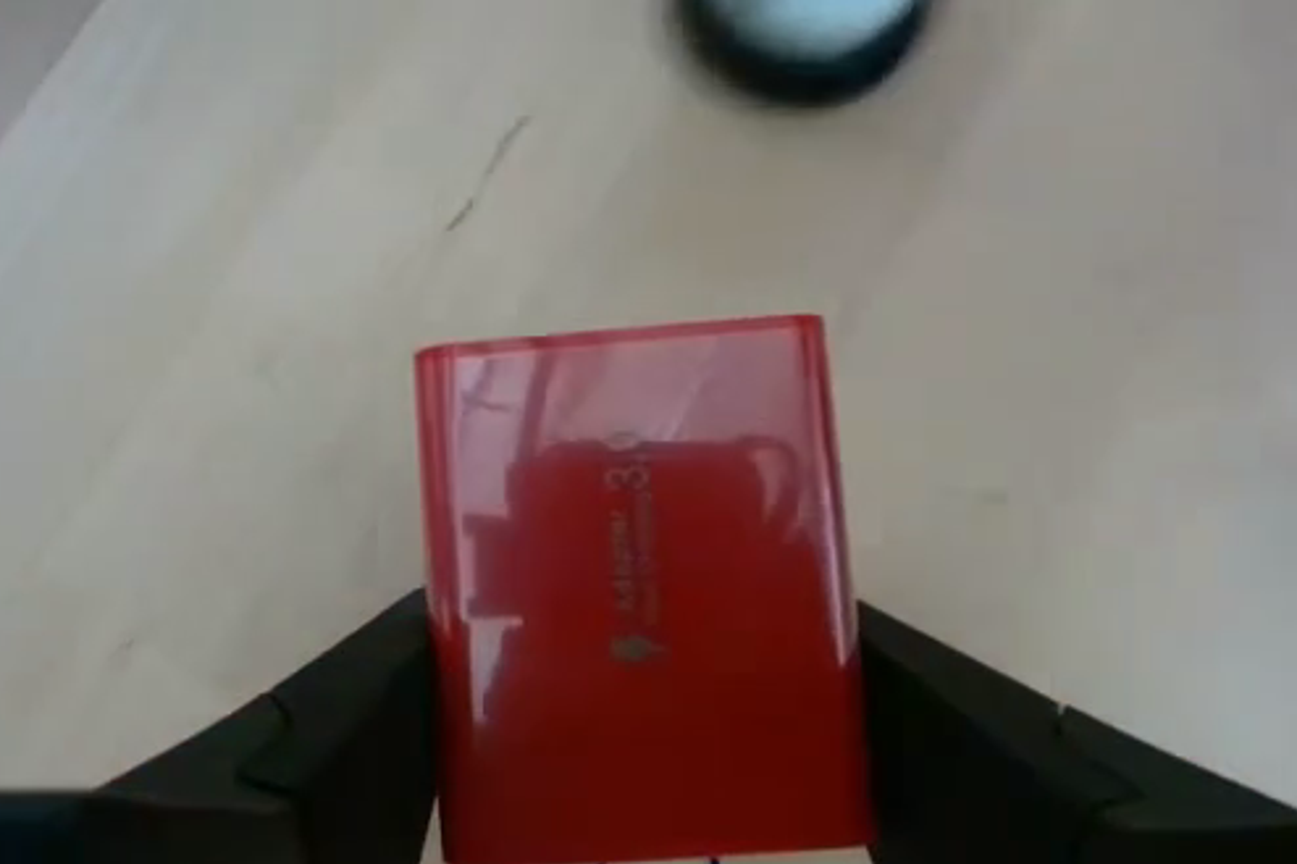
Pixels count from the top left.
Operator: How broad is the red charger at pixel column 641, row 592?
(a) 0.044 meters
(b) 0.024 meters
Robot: (a)
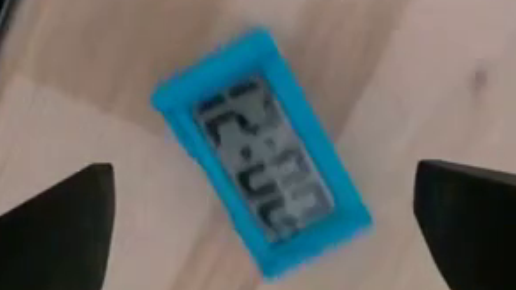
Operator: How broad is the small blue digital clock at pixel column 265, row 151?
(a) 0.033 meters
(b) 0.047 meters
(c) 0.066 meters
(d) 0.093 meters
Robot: (a)
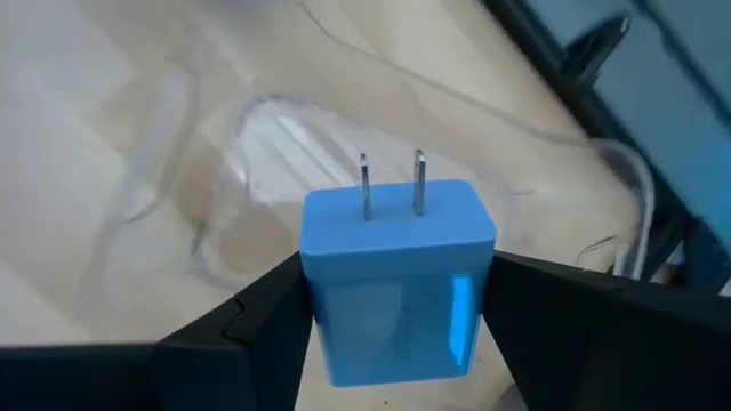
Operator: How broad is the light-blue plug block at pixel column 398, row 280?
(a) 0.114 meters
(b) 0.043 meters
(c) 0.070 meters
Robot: (b)
